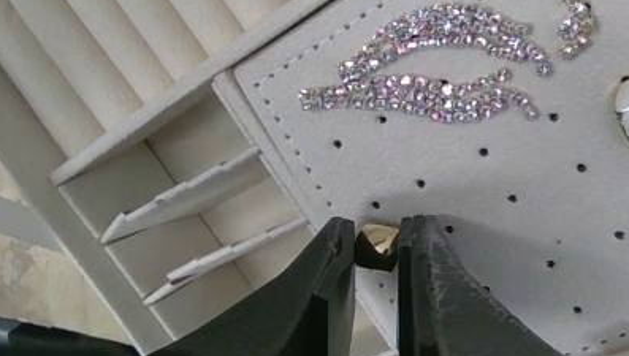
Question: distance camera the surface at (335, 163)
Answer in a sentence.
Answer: I'd say 15.5 cm.

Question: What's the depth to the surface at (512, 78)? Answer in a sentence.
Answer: Its depth is about 13.0 cm.

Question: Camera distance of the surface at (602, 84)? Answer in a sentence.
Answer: That's 12.3 cm.

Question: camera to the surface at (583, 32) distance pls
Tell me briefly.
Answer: 12.0 cm from the camera.

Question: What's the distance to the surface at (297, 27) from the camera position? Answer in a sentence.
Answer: The depth is 14.9 cm.

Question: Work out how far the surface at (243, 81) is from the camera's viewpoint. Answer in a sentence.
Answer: Its depth is about 15.7 cm.

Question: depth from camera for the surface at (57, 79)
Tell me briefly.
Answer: Somewhere near 18.8 cm.

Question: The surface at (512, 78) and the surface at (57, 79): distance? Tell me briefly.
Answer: About 12.0 cm apart.

